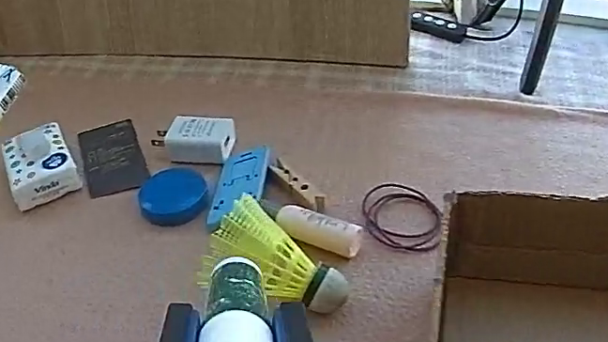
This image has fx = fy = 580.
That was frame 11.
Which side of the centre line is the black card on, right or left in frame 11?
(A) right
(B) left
(B)
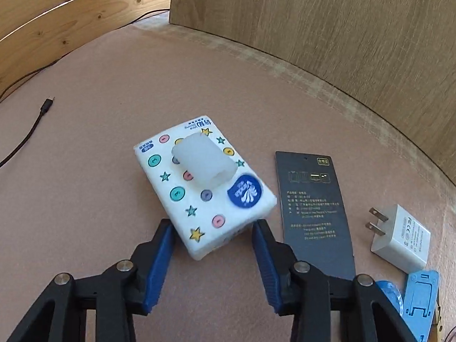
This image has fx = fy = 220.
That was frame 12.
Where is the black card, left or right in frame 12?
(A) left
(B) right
(B)
